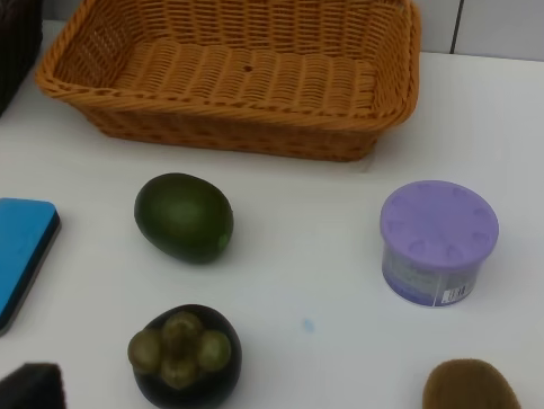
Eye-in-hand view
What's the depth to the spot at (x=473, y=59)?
26.3 inches

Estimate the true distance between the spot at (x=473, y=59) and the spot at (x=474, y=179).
6.8 inches

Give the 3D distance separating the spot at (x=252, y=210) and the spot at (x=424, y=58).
10.3 inches

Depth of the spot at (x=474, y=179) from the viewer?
21.7 inches

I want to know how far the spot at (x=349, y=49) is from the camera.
26.3 inches

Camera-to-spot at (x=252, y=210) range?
20.9 inches

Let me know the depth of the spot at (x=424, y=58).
26.4 inches

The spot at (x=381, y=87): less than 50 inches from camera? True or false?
true

